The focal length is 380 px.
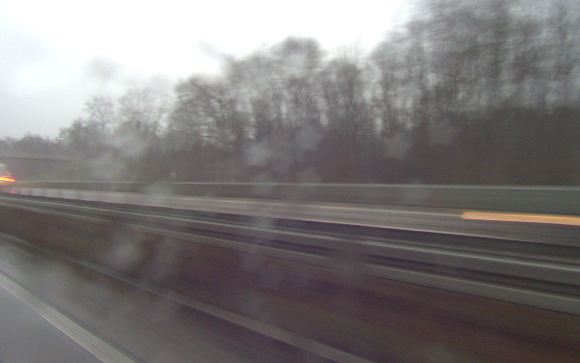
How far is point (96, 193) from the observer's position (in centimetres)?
857

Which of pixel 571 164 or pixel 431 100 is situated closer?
pixel 571 164

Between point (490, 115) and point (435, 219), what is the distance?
32864mm

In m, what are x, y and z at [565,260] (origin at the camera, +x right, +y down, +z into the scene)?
(2.14, 0.59, 2.96)

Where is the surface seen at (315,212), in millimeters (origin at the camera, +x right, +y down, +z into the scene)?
(301, 344, 4343)

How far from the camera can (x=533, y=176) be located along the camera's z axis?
2.81 meters

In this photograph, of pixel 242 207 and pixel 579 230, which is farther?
pixel 242 207

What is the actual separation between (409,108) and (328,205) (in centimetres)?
3476

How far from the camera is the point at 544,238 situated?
3.15m

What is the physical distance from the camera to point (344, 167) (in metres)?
3.90

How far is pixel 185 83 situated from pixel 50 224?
33.5 feet

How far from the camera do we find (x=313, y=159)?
13.4ft

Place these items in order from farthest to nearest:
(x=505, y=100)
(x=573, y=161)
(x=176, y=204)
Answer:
(x=505, y=100), (x=176, y=204), (x=573, y=161)

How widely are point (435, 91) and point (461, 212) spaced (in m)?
35.4

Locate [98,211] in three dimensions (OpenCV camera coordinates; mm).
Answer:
(-3766, 565, 7335)

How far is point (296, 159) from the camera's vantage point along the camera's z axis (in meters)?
4.34

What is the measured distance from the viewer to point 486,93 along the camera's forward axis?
118 feet

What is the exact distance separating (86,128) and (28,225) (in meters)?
8.26

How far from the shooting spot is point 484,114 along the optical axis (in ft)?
106

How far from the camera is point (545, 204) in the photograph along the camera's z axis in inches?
110

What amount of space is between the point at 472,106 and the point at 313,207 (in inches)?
1512

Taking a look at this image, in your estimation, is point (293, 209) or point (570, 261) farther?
point (293, 209)

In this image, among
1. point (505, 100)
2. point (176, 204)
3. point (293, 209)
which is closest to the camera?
point (293, 209)
